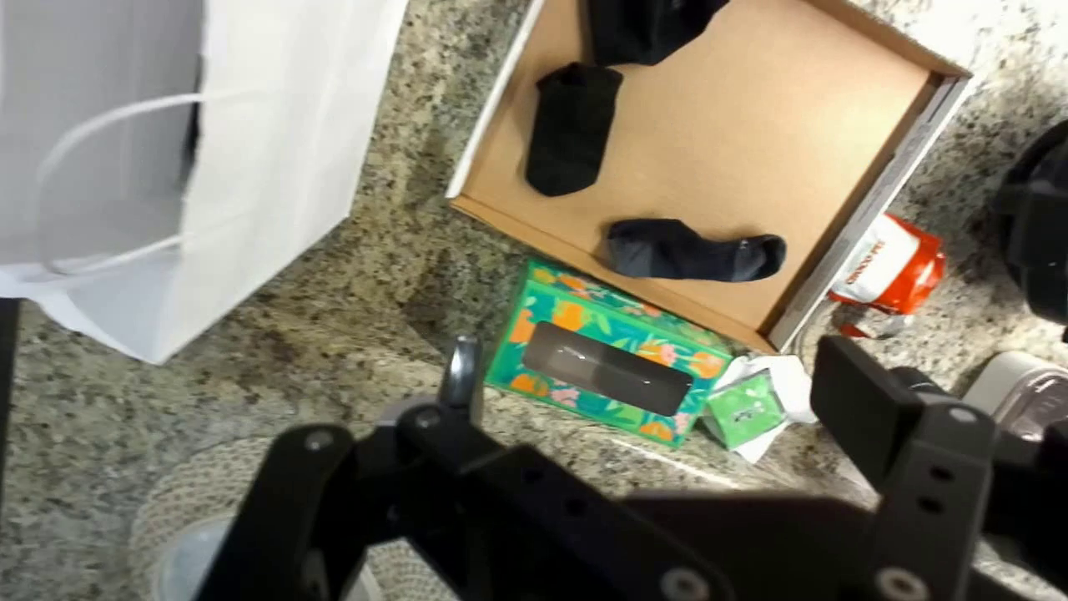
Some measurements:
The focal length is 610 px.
est. length of the green flowered tissue box at (595, 349): 224 mm
est. length of the stretched sock at (580, 86): 129 mm
the stretched sock at (580, 86) width: 73 mm
viewer distance to the stretched sock at (580, 86): 585 mm
true width of the green flowered tissue box at (595, 349): 134 mm
farther from lens, the bag at (243, 101) or the green flowered tissue box at (595, 349): the green flowered tissue box
